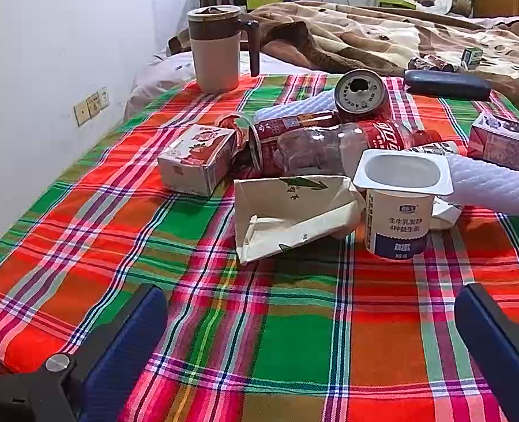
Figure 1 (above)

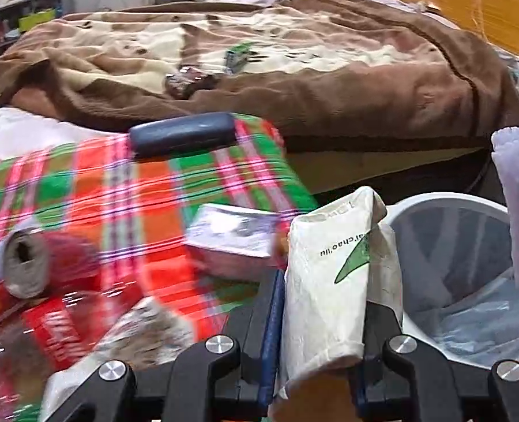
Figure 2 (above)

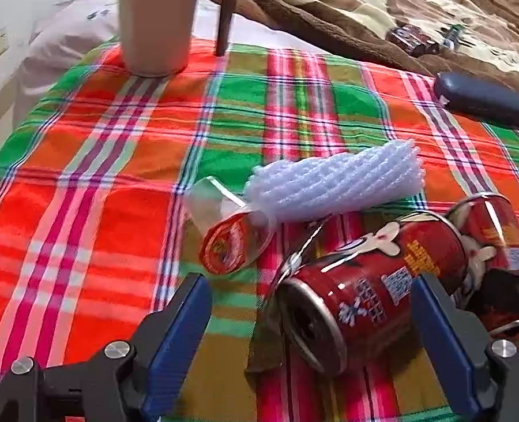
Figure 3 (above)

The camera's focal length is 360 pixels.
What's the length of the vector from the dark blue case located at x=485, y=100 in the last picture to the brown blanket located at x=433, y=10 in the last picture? Best guess: 0.914 metres.
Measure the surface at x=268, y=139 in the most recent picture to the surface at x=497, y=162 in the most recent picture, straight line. It's about 0.217 metres.
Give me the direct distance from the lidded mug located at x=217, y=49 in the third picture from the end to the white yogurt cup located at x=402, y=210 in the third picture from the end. It comes to 0.421 metres.
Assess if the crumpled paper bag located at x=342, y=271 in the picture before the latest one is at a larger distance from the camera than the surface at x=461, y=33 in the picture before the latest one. no
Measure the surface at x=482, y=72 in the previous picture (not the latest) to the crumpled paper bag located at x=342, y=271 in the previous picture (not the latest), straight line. approx 1.105 metres
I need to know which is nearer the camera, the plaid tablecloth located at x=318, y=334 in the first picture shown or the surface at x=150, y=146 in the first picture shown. I'd say the plaid tablecloth located at x=318, y=334 in the first picture shown.
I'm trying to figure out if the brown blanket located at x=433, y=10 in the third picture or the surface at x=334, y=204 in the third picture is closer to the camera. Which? I'd say the surface at x=334, y=204 in the third picture.
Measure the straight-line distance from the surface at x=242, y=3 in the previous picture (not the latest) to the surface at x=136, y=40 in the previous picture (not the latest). About 0.858 metres.
